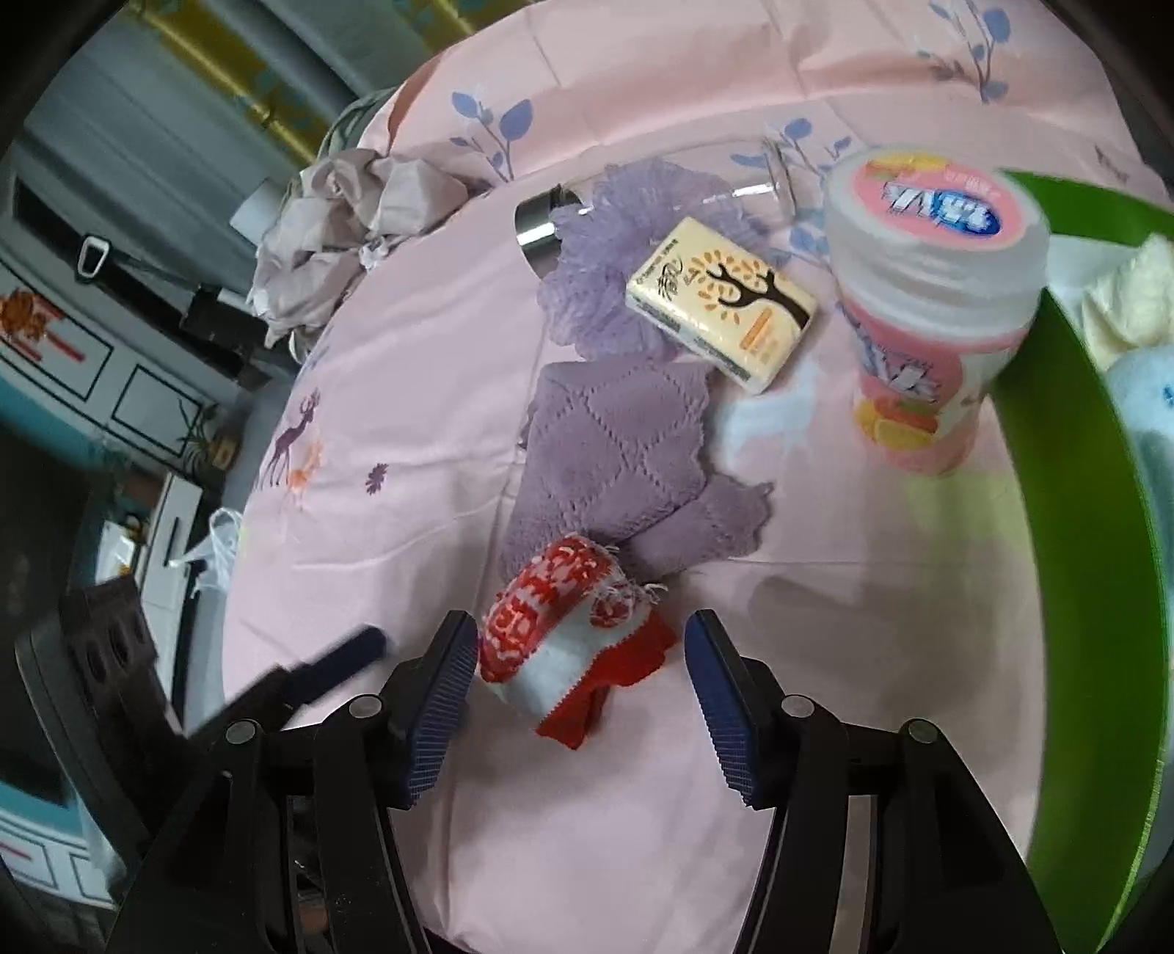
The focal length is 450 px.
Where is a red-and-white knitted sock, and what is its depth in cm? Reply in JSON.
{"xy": [581, 637], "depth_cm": 13.6}
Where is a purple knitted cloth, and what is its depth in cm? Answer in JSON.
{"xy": [624, 454], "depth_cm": 16.5}
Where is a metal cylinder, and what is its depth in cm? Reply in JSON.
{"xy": [538, 225], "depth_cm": 23.1}
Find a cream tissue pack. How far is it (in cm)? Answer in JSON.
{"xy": [724, 300], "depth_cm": 16.4}
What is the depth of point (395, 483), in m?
0.281
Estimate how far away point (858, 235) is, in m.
0.074
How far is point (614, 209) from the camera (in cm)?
18.5
